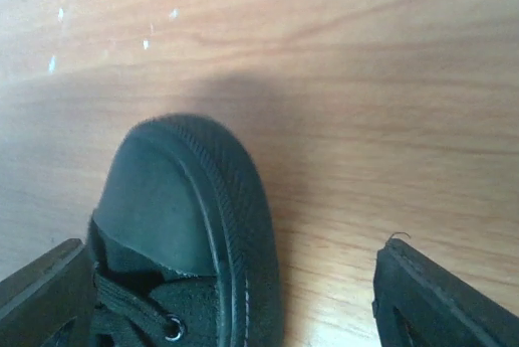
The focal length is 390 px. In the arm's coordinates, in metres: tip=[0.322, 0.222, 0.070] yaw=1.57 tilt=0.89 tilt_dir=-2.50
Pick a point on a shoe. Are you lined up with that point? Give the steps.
Shoe: pixel (182, 237)
Spot straight below the gripper: (333, 244)
Error right in the image ≈ -0.035 m
Error up in the image ≈ 0.003 m
Image right, in the arm's axes = (cos(yaw), sin(yaw)) = (cos(1.57), sin(1.57)) = (0.001, 1.000)
Image up, in the arm's axes = (-sin(yaw), cos(yaw)) = (-1.000, 0.001)
Move = error right × image right + error up × image up = -0.035 × (0.001, 1.000) + 0.003 × (-1.000, 0.001) = (-0.003, -0.035) m
Goal = tip + move = (0.322, 0.222) + (-0.003, -0.035) = (0.319, 0.187) m
Length of the move = √((-0.003)² + (-0.035)²) = 0.035 m
Lined up (within 0.02 m)? 0.035 ≥ 0.02, so no
